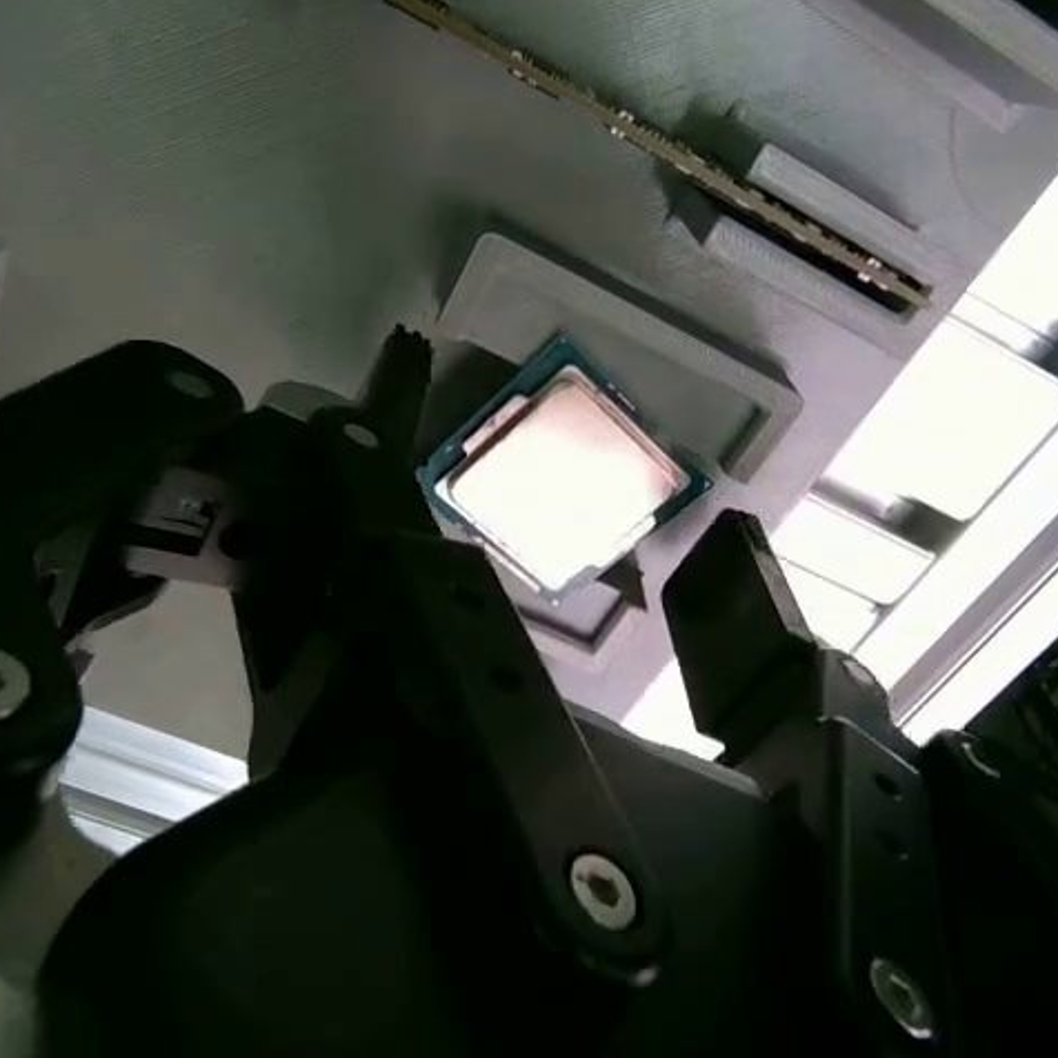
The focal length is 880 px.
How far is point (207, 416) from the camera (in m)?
0.100
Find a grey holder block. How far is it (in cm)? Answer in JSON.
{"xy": [712, 396], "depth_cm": 14.1}
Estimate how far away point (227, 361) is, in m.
0.151
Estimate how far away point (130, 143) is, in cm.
13.3
